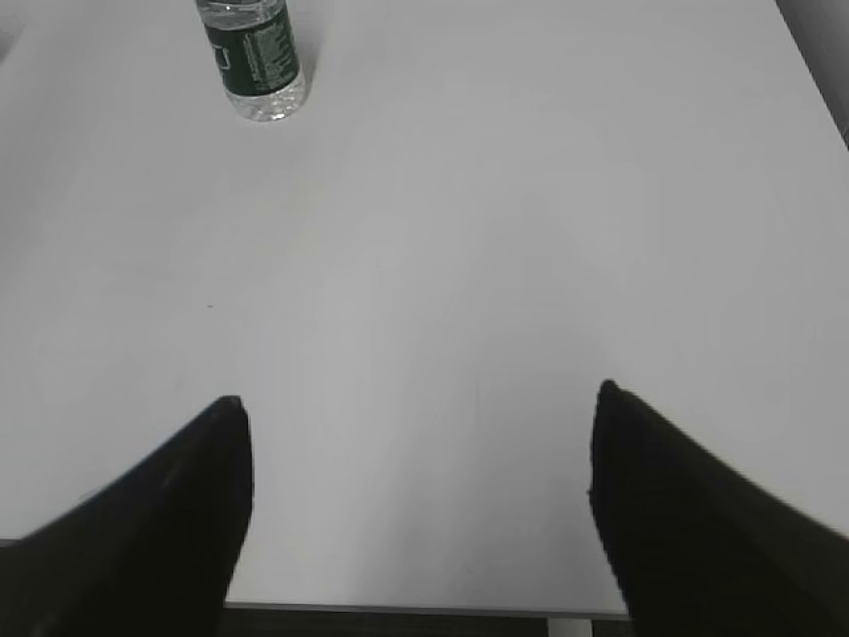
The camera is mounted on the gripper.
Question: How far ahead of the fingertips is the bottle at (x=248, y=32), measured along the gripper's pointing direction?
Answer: 374 mm

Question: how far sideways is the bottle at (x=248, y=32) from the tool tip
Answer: 108 mm to the left

